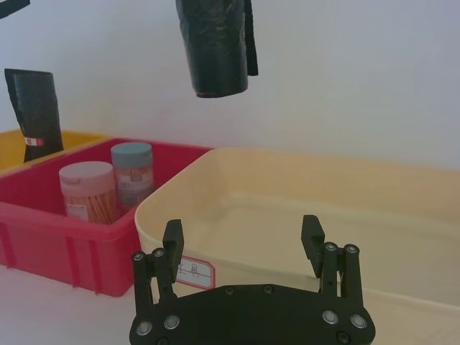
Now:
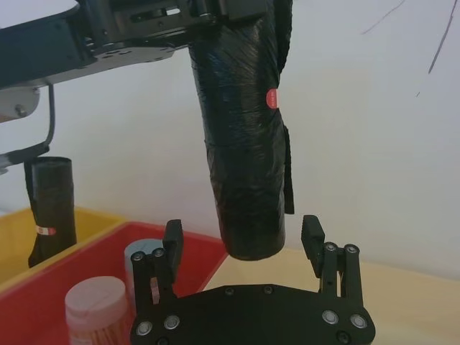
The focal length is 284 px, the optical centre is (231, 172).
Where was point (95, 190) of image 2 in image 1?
[79, 115]
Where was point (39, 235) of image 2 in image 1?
[28, 146]
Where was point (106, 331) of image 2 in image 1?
[98, 200]
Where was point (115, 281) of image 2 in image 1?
[103, 164]
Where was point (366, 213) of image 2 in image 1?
[332, 113]
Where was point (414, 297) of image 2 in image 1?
[371, 179]
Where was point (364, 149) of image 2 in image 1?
[330, 50]
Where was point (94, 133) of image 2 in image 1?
[73, 55]
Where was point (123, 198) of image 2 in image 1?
[107, 121]
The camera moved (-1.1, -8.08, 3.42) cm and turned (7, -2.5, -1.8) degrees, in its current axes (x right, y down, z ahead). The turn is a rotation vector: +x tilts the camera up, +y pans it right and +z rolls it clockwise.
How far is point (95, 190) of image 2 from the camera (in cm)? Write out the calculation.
In image 1: (79, 115)
Lens distortion: small
With the camera's turn undone = (79, 115) rotated by (-7, 2.5, 1.8) degrees = (98, 147)
Disparity in y = 147 - 190 = -43 px
Pixels from centre = 147 - 172 = -25 px
Depth = (focal length × move down - pixels from centre × move ahead) / disparity = (284 × (-8.08) - (-25) × 3.42) / (-43) = (-2294.72 - (-85.5)) / (-43) = -2209.22 / (-43) = 51.4 cm
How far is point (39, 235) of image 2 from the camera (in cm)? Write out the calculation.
In image 1: (28, 146)
Lens distortion: small
With the camera's turn undone = (28, 146) rotated by (-7, 2.5, 1.8) degrees = (47, 175)
Disparity in y = 175 - 235 = -60 px
Pixels from centre = 175 - 172 = 3 px
Depth = (focal length × move down - pixels from centre × move ahead) / disparity = (284 × (-8.08) - 3 × 3.42) / (-60) = (-2294.72 - 10.26) / (-60) = -2304.98 / (-60) = 38.4 cm
